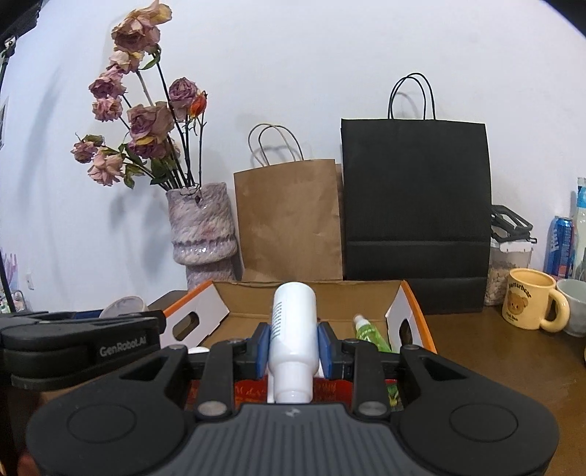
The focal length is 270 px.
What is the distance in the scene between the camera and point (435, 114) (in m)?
0.43

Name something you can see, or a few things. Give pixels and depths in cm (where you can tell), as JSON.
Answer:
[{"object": "blue can", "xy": [559, 245]}, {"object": "box", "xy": [345, 298], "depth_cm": 42.7}, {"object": "jar", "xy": [507, 270], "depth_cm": 38.5}, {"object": "brown table", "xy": [493, 366], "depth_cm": 26.4}, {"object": "white bottle", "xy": [293, 337], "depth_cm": 12.9}, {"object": "yellow bear mug", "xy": [532, 304]}]

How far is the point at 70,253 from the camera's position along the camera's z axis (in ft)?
2.52

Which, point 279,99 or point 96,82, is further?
point 279,99

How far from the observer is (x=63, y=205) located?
2.343ft

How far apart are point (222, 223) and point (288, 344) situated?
41.8 centimetres

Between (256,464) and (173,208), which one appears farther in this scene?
(173,208)

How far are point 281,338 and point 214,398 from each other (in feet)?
0.23

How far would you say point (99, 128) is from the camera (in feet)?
1.95

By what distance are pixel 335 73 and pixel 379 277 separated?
1.356 ft

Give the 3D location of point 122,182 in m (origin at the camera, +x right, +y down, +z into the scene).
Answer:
(-0.483, -0.230, 0.630)

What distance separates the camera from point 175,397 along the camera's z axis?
0.223 ft

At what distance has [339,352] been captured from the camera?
104 millimetres

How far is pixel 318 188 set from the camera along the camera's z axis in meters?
0.47

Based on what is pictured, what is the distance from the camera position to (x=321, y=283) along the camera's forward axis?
1.410 feet

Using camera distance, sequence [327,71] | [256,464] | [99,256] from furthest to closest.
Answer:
[99,256]
[327,71]
[256,464]

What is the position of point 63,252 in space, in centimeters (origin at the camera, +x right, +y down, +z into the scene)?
(-90.4, -4.7, 78.0)

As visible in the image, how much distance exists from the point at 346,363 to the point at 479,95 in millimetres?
613
